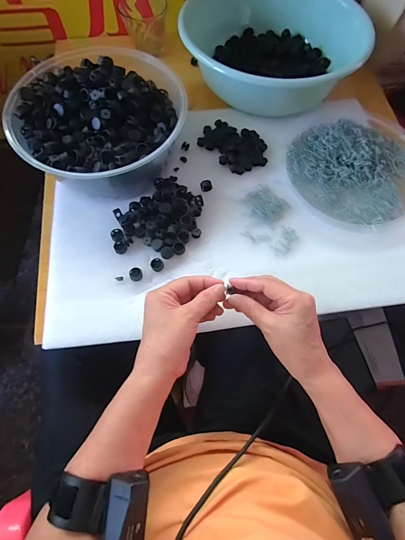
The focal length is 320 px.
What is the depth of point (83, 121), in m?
0.451
